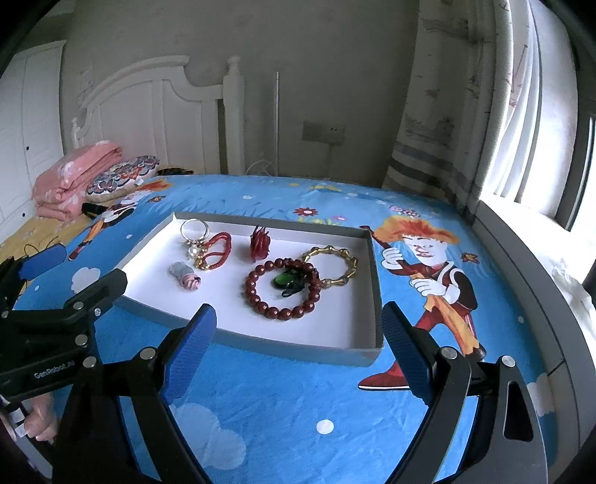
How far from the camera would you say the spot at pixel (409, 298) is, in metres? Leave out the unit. 0.238
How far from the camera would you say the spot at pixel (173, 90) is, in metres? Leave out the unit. 0.790
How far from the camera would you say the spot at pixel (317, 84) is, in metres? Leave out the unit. 0.748
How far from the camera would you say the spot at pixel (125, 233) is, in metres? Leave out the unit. 0.332
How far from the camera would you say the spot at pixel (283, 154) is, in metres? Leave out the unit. 0.942
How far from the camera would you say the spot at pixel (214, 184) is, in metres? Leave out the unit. 0.483
